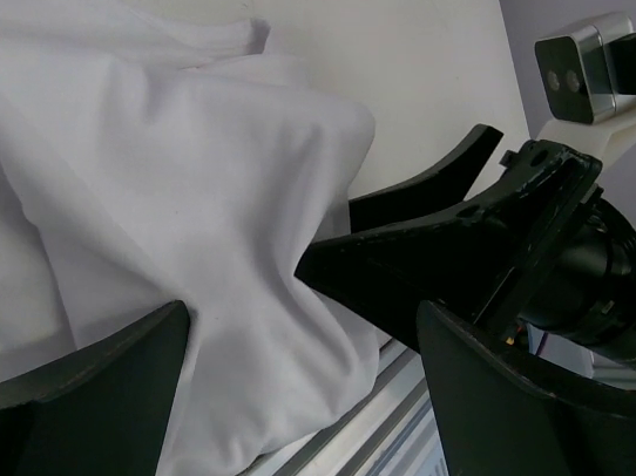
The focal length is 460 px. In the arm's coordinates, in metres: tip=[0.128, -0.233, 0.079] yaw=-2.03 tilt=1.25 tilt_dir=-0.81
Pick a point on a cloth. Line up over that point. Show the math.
Cloth: at (139, 205)
Where the gripper would land: (210, 323)
Error right in the picture ≈ -0.034 m
Error up in the picture ≈ 0.038 m
Picture right, in the arm's axes = (cos(yaw), sin(yaw)) = (cos(-2.03), sin(-2.03)) = (-0.443, -0.896)
Picture up, in the arm's axes = (-sin(yaw), cos(yaw)) = (0.896, -0.443)
Move = error right × picture right + error up × picture up = -0.034 × (-0.443, -0.896) + 0.038 × (0.896, -0.443) = (0.049, 0.014) m
Goal = tip + move = (0.128, -0.233) + (0.049, 0.014) = (0.177, -0.219) m
Distance to move = √(0.049² + 0.014²) = 0.051 m
Lined up before moving (within 0.02 m)? 0.051 ≥ 0.02, so no
